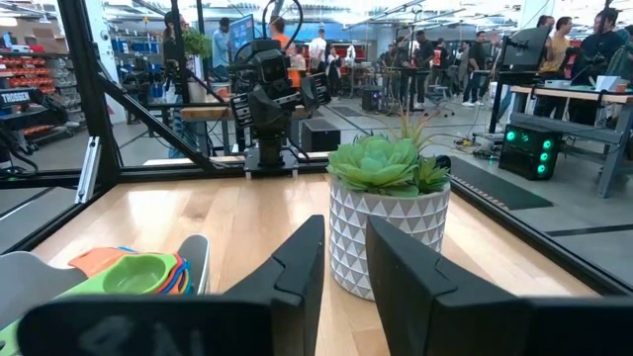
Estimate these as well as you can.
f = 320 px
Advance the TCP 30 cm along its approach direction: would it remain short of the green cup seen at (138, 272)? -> No
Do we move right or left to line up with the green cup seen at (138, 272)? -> left
